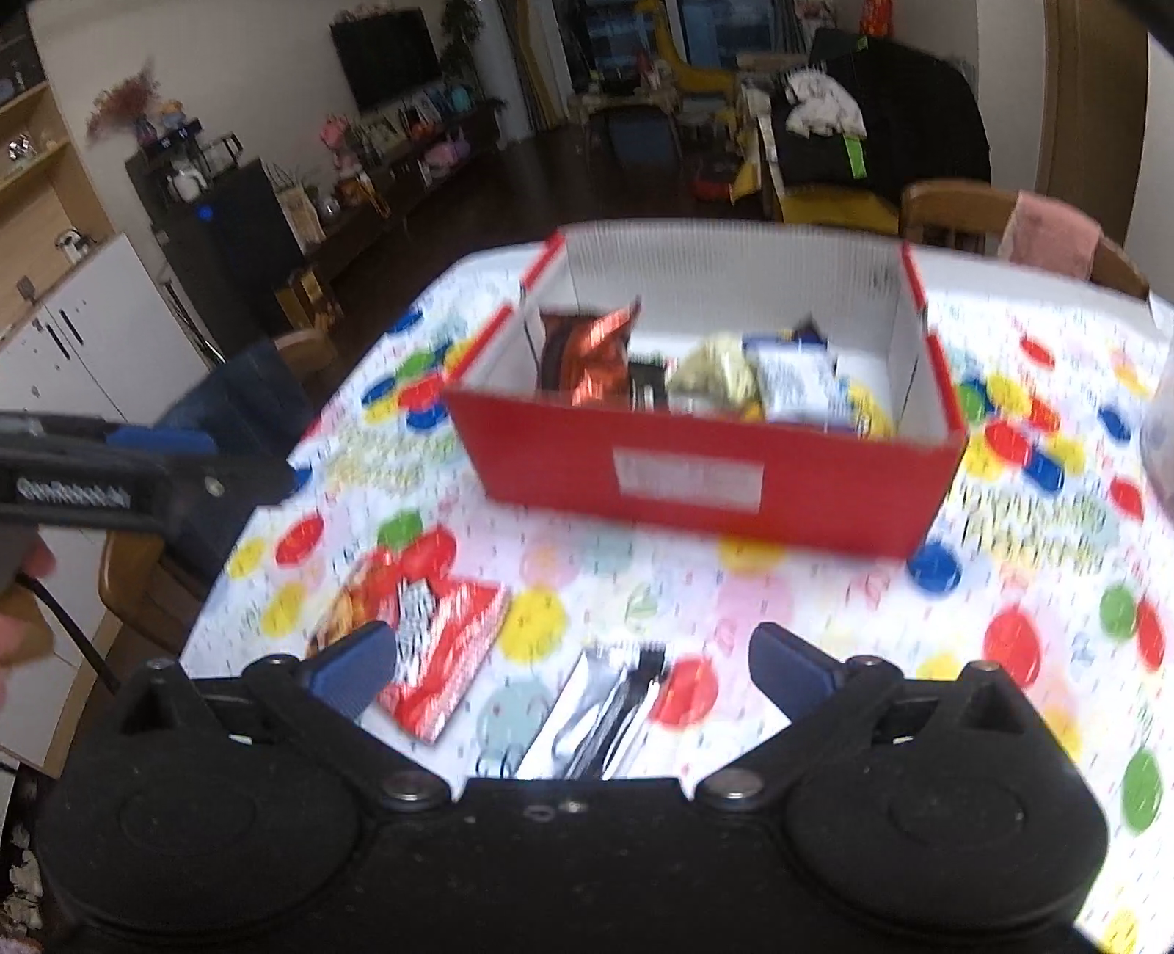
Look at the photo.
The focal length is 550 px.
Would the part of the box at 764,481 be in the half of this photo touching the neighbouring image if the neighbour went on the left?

no

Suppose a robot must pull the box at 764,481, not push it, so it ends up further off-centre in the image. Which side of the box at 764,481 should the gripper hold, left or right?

right

